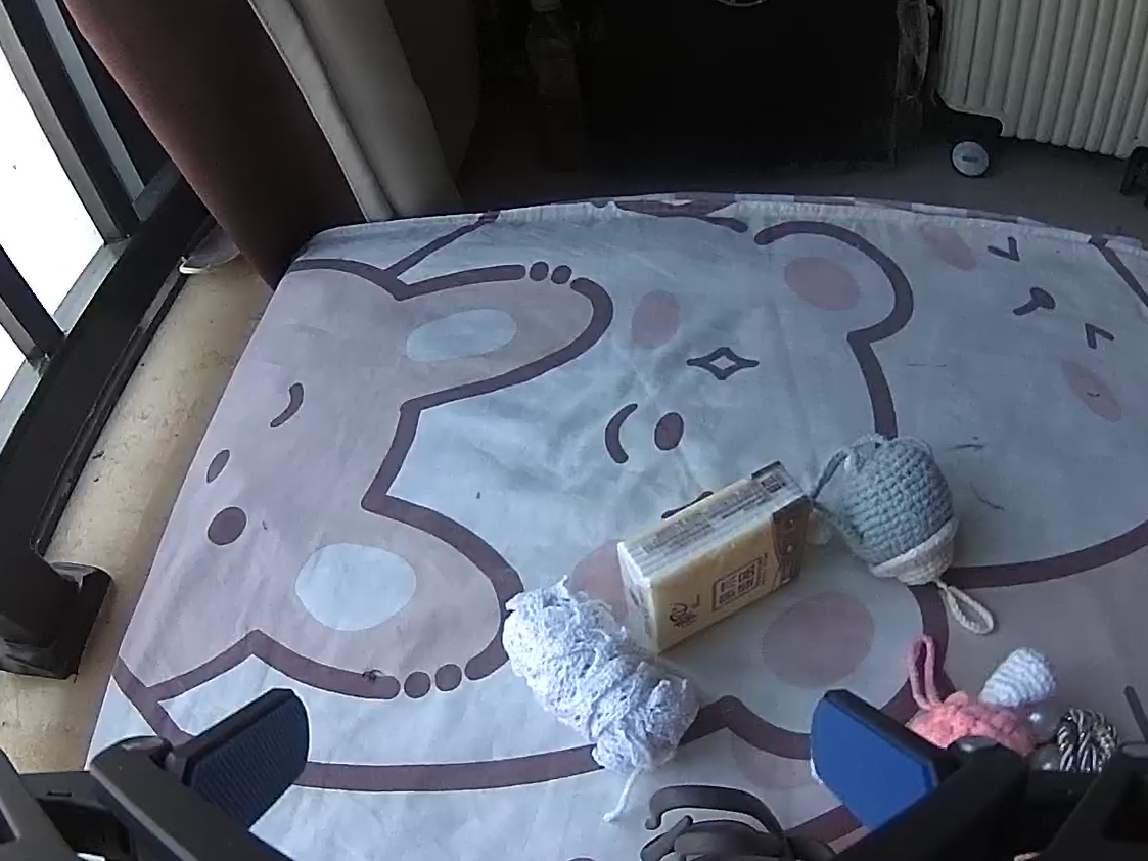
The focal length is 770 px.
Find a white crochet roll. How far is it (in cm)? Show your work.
Location: (569, 647)
Edge pixels: (545, 588), (657, 764)
Size in pixels = sqrt((657 - 545)^2 + (764 - 588)^2) = 209 px
Real size ≈ 8.0 cm
Distance = focal length * real size / size in pixels = 770 * 8.0 / 209 = 29.5 cm
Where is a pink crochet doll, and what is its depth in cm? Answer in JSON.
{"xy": [1012, 712], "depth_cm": 23.7}
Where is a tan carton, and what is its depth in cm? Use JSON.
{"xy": [734, 546], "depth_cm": 27.9}
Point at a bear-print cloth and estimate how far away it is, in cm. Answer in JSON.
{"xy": [456, 407], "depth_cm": 41.0}
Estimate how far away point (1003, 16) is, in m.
0.599
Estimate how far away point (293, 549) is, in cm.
37.6
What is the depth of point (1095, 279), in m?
0.405
